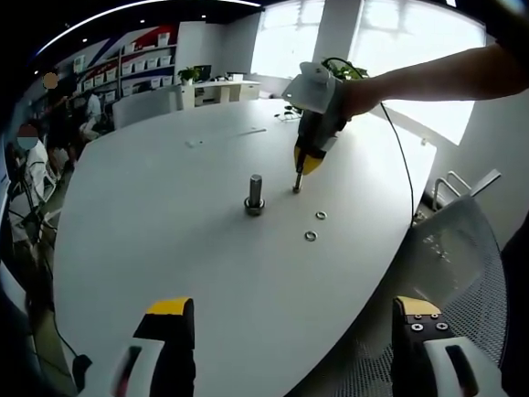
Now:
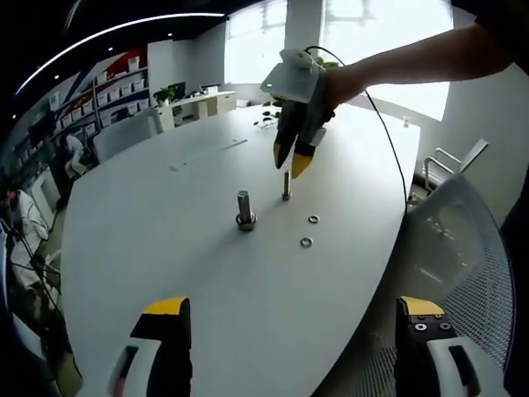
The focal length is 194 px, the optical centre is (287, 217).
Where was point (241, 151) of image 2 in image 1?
[258, 139]
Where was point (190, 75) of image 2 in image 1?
[217, 59]
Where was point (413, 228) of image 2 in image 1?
[415, 243]
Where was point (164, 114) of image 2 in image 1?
[186, 93]
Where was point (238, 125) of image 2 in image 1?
[258, 115]
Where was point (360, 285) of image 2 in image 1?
[357, 287]
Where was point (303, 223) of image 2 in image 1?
[310, 217]
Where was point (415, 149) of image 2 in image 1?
[428, 168]
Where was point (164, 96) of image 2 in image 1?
[189, 76]
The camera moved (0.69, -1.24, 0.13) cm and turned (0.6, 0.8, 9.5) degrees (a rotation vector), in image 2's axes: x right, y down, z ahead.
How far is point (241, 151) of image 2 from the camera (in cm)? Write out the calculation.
Same point in image 1: (258, 139)
Lens distortion: small
Without the rotation = (258, 139) rotated by (-0.6, -0.8, -9.5) degrees = (243, 147)
Disparity in y = 147 − 151 = -4 px, too small to triangulate
Depth ≈ 58.3 cm
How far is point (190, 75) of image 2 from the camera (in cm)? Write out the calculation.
Same point in image 1: (217, 59)
Lens distortion: too large to triangulate
Depth ≈ 322.5 cm
